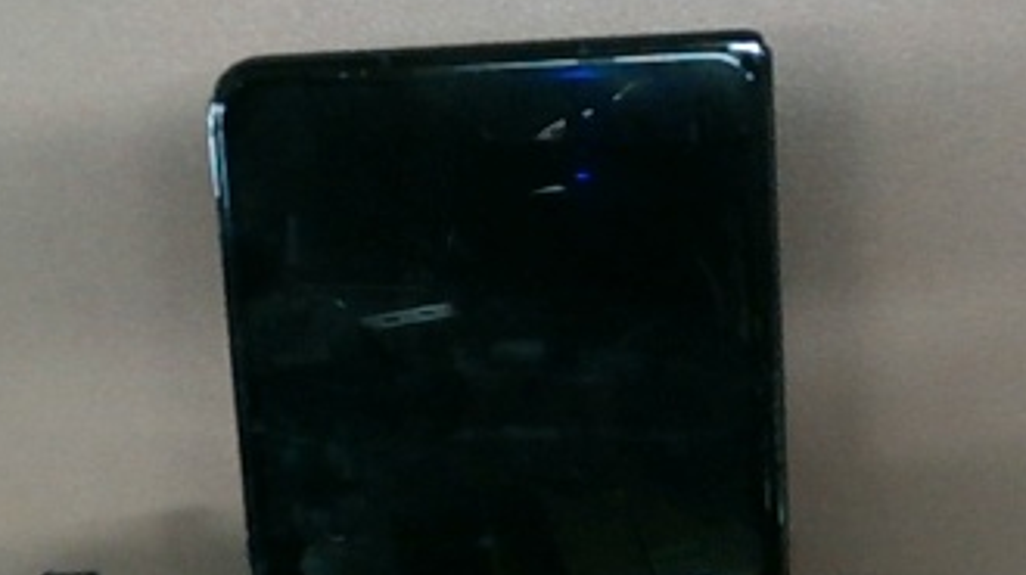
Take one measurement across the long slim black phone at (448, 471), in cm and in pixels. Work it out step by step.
True size ~ 7.0 cm
Edges: (244, 481), (784, 455)
Size in pixels = sqrt((784 - 244)**2 + (481 - 455)**2) = 541 px
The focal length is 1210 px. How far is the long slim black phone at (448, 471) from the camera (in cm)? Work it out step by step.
Distance = focal length * true size / size in pixels = 1210 * 7.0 / 541 = 15.7 cm
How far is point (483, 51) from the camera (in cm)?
15.0
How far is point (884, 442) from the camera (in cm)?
16.6
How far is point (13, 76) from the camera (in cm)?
16.3
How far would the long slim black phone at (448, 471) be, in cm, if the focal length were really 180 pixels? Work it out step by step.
Distance = focal length * true size / size in pixels = 180 * 7.0 / 541 = 2.3 cm
